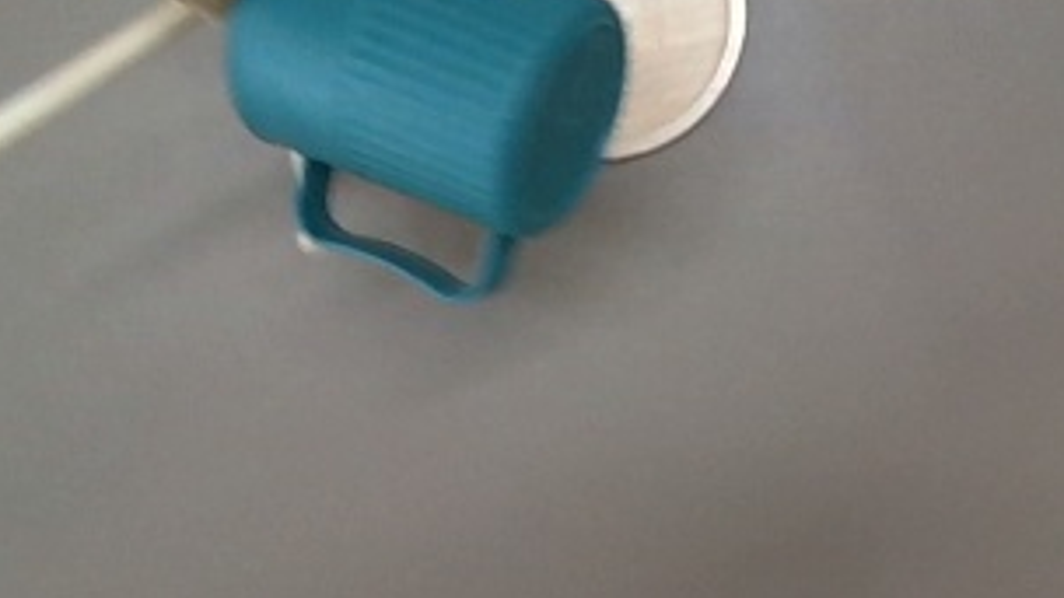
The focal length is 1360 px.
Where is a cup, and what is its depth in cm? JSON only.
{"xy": [418, 61], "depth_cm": 37.9}
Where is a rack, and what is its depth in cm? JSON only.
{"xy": [663, 8], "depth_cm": 63.9}
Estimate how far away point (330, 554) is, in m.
0.668
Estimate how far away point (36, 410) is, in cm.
65.3
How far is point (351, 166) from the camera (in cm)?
41.1
